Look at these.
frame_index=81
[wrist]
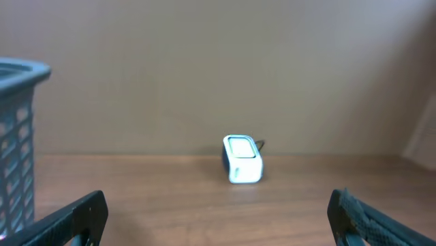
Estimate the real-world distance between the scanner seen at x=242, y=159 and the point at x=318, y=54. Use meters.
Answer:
0.400
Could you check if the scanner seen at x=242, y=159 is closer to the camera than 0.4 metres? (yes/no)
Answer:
no
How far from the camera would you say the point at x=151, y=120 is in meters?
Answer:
0.639
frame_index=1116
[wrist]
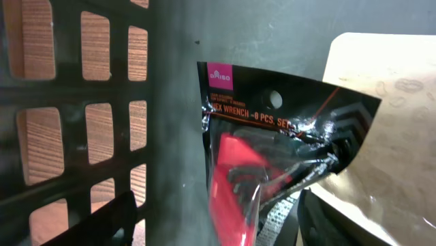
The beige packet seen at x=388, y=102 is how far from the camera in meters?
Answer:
0.094
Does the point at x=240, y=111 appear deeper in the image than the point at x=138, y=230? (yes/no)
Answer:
no
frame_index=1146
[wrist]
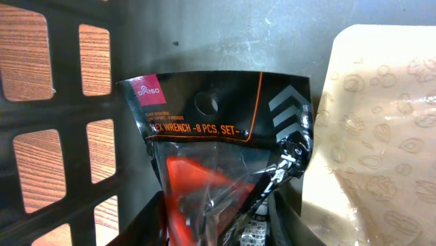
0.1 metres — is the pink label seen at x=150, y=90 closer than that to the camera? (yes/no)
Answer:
yes
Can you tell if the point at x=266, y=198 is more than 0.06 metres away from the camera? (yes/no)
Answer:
yes
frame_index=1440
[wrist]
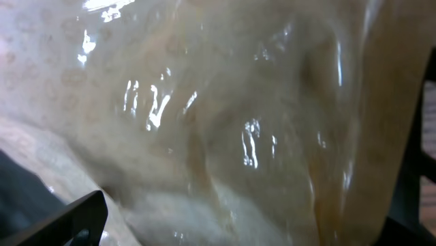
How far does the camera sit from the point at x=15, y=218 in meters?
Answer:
0.143
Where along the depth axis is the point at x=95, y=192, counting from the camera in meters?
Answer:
0.088
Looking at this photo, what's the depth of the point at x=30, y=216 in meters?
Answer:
0.141
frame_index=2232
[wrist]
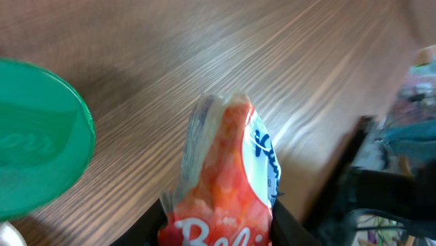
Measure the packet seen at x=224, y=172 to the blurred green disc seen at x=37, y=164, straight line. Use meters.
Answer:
0.084
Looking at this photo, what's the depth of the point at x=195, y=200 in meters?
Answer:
0.069
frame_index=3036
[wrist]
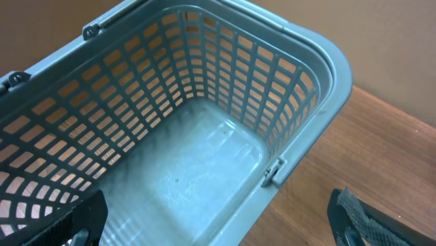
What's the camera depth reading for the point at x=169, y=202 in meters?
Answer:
0.420
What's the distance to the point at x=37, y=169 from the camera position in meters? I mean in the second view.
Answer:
0.240
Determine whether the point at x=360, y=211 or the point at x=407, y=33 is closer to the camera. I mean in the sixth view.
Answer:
point at x=360, y=211
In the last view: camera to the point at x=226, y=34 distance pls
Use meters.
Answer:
0.339
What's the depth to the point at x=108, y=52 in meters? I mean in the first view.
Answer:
0.548
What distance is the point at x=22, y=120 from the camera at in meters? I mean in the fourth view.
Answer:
0.114
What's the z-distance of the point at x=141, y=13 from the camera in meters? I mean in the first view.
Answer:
0.531
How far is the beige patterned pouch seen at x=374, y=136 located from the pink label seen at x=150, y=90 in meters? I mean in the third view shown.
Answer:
0.081
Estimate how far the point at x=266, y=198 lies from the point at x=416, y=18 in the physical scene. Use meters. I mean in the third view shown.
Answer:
0.077
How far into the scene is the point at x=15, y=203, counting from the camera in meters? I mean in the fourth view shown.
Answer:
0.137
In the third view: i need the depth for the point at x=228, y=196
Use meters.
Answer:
0.075
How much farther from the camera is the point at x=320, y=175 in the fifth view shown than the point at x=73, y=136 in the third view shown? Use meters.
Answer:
0.259
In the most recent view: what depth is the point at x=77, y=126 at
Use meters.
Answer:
0.364
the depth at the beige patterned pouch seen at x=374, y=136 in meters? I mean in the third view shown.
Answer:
0.076
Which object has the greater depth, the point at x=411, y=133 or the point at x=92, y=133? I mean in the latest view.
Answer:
point at x=411, y=133
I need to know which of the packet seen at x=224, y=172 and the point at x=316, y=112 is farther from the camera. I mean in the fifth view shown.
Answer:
point at x=316, y=112
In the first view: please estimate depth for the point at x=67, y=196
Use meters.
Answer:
0.457
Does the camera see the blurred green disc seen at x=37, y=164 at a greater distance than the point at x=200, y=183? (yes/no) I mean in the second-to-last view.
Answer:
yes
